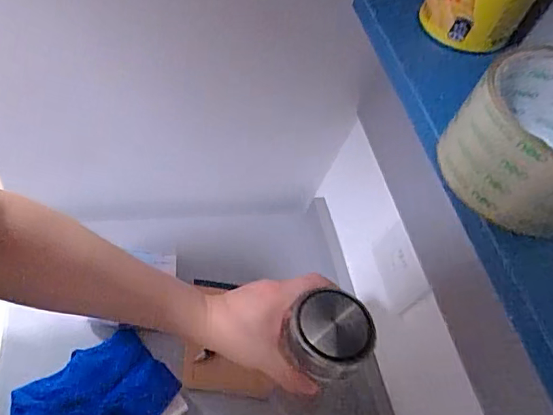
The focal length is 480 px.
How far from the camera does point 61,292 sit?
0.402m

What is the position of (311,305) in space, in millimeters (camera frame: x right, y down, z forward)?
(27, 88, 475)

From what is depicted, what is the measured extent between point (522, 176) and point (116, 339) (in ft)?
1.801

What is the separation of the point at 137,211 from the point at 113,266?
359mm

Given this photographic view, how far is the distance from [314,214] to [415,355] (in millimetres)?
302

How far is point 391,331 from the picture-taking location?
2.031ft

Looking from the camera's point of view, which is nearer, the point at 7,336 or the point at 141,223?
the point at 7,336

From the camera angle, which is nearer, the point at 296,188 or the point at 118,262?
the point at 118,262

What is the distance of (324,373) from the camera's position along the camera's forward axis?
47.6 cm

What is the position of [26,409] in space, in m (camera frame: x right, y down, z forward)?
(-0.310, 0.250, 0.579)

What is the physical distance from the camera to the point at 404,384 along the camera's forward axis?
2.005 feet

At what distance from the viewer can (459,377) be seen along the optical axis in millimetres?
591

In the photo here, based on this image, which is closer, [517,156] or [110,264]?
[517,156]

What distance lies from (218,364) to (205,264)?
221 millimetres

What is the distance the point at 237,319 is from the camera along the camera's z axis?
459 millimetres

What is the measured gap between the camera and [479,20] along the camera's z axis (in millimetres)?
360

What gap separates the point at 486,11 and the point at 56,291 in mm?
397

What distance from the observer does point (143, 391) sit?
24.14 inches

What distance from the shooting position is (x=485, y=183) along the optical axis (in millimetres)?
288

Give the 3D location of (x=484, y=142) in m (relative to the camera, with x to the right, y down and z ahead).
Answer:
(0.108, -0.037, 0.283)

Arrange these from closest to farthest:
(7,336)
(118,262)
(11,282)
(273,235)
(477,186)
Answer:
(477,186) → (11,282) → (118,262) → (7,336) → (273,235)

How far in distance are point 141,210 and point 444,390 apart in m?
0.468

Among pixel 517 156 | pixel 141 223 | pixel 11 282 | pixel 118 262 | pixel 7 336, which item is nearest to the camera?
pixel 517 156
